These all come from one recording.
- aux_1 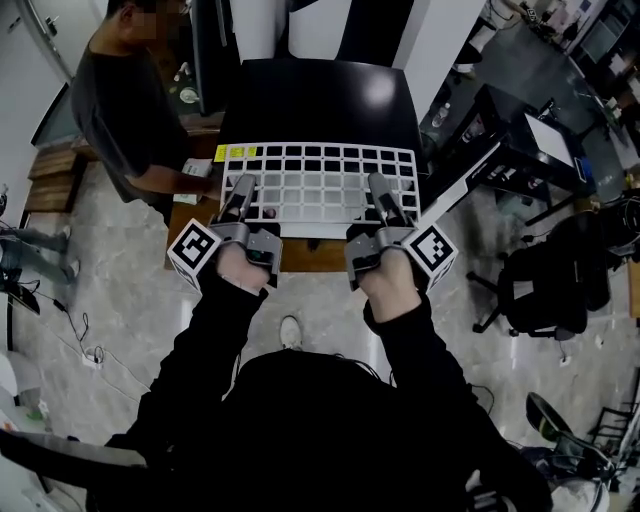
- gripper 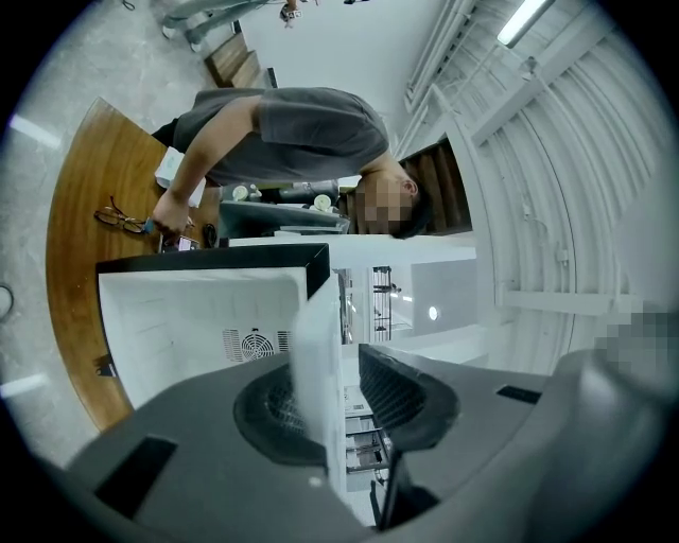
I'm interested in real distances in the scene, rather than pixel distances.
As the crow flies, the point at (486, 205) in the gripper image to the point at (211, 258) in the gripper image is 75.7 inches.
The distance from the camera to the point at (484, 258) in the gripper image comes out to 49.3 inches.
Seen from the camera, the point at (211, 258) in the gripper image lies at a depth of 5.3 inches.
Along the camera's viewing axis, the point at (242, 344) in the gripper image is 13.4 inches out.
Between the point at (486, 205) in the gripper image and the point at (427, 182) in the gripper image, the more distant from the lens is the point at (427, 182) in the gripper image.
